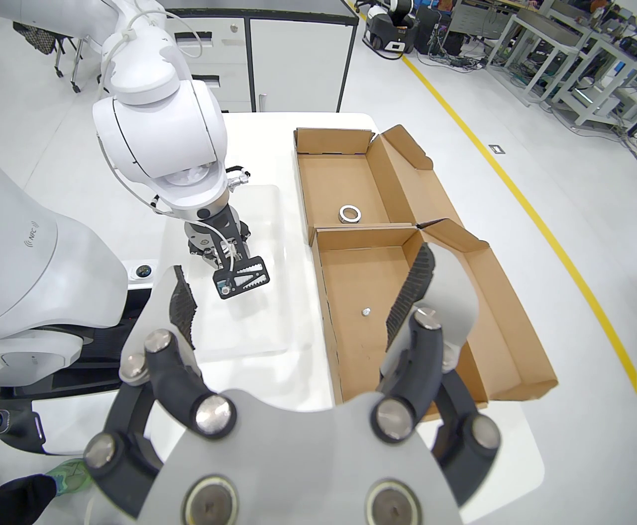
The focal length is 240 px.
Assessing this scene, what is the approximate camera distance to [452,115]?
228.2 cm

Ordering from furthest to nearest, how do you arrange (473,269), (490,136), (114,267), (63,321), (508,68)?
(508,68) > (490,136) > (473,269) > (114,267) > (63,321)

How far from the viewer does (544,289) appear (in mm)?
1351

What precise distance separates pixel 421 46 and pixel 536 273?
3.341 meters

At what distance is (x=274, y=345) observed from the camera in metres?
0.405

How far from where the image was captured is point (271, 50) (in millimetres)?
830

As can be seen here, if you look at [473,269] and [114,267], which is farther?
[473,269]

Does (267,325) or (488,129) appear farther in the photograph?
(488,129)

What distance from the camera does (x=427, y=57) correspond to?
10.029 feet

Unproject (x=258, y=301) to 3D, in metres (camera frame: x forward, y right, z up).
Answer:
(0.441, -0.091, -0.088)

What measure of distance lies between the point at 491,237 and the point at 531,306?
1.574 feet

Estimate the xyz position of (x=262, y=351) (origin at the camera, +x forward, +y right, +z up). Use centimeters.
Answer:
(39.8, -7.6, -16.3)

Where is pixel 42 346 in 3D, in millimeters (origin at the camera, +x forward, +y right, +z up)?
(346, -408, -144)

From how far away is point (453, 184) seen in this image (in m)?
1.758

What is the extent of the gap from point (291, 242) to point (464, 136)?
2.411 meters

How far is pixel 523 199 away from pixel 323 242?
2092mm

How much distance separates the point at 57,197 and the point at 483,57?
519.9cm

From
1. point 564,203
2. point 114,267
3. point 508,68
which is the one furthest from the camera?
point 508,68

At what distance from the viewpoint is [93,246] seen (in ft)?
1.320

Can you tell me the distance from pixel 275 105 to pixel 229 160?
54.4 centimetres

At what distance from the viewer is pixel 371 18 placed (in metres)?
2.769

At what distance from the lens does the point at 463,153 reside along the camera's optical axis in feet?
6.463
